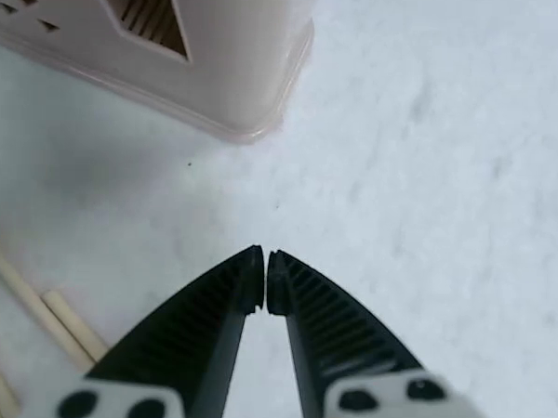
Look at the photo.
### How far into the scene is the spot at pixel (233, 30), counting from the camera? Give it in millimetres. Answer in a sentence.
It's roughly 108 mm from the lens.

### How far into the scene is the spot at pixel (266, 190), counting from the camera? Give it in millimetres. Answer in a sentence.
It's roughly 187 mm from the lens.

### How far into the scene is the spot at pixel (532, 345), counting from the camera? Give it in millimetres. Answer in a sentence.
It's roughly 188 mm from the lens.

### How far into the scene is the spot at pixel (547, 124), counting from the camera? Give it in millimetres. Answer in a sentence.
It's roughly 204 mm from the lens.

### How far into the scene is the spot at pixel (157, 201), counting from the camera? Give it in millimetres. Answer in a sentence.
It's roughly 182 mm from the lens.

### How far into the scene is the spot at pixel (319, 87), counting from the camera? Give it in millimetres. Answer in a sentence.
It's roughly 196 mm from the lens.

